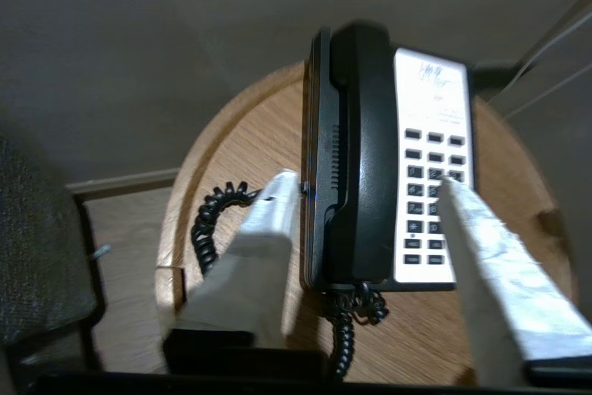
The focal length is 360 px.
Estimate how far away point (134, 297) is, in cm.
76.1
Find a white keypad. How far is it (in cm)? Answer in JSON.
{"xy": [430, 77], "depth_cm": 32.3}
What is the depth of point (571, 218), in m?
0.979
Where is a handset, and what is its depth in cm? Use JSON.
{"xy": [362, 223], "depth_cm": 24.9}
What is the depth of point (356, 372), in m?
0.291
